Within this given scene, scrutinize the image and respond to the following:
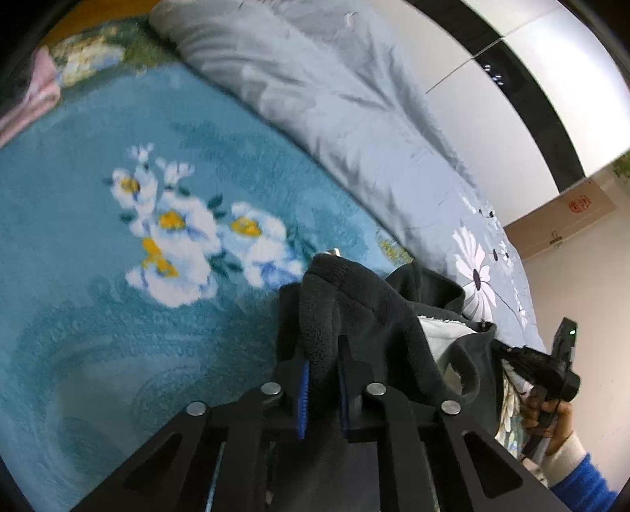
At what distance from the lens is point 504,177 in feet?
3.798

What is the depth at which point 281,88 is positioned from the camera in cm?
32.7

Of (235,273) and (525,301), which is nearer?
(235,273)

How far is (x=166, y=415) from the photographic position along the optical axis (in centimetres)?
12.3

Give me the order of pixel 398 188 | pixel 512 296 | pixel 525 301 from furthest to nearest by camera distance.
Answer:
pixel 525 301 → pixel 512 296 → pixel 398 188

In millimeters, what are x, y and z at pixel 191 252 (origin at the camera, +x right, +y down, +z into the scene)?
(-108, -5, 195)

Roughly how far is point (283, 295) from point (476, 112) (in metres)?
1.538

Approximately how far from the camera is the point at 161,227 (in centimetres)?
18.8

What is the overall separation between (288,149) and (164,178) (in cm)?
18.5

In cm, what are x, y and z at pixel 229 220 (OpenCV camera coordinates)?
(-8.5, -3.6, 23.1)

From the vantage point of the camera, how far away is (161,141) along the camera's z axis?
22.3 centimetres

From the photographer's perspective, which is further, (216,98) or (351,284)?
(216,98)

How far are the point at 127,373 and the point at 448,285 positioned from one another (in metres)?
0.386

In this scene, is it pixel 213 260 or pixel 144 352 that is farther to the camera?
pixel 213 260

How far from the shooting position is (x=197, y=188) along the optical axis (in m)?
0.226

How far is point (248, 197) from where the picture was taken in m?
0.255

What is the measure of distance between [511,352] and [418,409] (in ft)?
1.178

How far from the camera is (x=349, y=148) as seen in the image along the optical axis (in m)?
0.356

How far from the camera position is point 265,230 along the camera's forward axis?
0.812ft

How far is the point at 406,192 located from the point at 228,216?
30.2 centimetres

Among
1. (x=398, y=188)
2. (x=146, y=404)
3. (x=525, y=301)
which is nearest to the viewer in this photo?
(x=146, y=404)

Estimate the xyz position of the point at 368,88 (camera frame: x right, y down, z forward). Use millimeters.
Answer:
(124, -404, 473)

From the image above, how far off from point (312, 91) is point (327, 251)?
0.294 m
